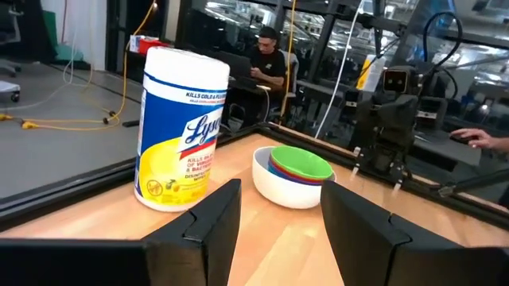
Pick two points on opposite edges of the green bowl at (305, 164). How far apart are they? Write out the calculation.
Real size ≈ 11.3 cm
Edge pixels: (271, 151), (331, 174)
Size in the image = √((331 − 271)² + (174 − 151)²) = 64 px
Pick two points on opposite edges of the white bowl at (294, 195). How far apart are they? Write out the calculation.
Real size ≈ 12.6 cm
Edge pixels: (253, 158), (311, 207)
Size in the image = √((311 − 253)² + (207 − 158)²) = 76 px
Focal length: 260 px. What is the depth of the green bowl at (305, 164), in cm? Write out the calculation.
Distance = focal length × real size ÷ size in the image = 260 × 11.3 ÷ 64 = 45.9 cm
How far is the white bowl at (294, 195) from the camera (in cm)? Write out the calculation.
Distance = focal length × real size ÷ size in the image = 260 × 12.6 ÷ 76 = 43.1 cm
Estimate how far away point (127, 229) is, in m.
0.299
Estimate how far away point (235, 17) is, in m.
3.382
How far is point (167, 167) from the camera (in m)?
0.320
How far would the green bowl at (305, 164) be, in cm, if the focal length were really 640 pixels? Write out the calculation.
Distance = focal length × real size ÷ size in the image = 640 × 11.3 ÷ 64 = 113.0 cm
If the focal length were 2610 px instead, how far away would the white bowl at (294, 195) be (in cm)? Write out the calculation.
Distance = focal length × real size ÷ size in the image = 2610 × 12.6 ÷ 76 = 432.7 cm
